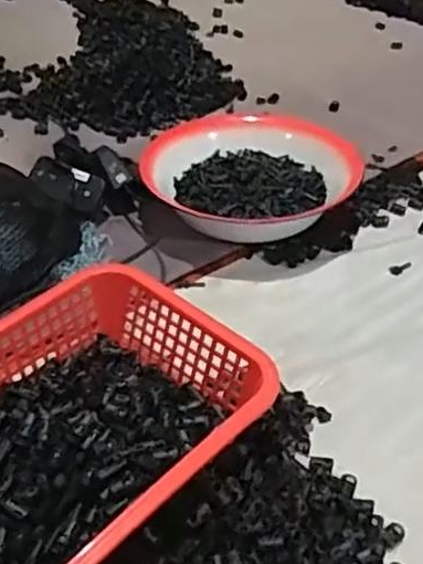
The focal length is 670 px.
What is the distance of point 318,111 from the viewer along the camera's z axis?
105.6 centimetres

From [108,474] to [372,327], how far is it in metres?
0.34

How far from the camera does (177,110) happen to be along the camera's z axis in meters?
1.00

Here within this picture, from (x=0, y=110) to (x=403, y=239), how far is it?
590mm

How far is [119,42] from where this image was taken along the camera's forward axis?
42.29 inches

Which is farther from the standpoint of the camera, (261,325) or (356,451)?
(261,325)

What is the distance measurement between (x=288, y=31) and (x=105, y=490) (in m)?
1.06

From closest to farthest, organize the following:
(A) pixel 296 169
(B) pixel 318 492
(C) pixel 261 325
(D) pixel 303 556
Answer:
(D) pixel 303 556 → (B) pixel 318 492 → (C) pixel 261 325 → (A) pixel 296 169

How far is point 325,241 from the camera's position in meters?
0.80

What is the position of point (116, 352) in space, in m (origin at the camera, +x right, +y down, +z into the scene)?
(-0.089, 0.066, 0.621)

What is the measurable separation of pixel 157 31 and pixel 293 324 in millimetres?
612

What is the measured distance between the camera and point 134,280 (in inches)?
23.79

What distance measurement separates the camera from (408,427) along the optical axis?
610mm

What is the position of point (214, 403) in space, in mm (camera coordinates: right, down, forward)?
(2, 105, 576)

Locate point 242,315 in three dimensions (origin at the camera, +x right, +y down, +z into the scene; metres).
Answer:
(0.031, 0.035, 0.692)

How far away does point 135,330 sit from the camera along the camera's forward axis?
2.059ft

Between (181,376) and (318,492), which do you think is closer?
(318,492)

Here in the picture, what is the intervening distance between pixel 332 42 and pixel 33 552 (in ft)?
3.59

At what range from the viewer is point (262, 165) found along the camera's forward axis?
86.2 cm

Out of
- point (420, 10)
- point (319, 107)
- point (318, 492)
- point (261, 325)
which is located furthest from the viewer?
point (420, 10)

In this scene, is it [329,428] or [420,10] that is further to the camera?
[420,10]

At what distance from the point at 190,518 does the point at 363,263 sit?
404 millimetres

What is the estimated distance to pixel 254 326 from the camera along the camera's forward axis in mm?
681
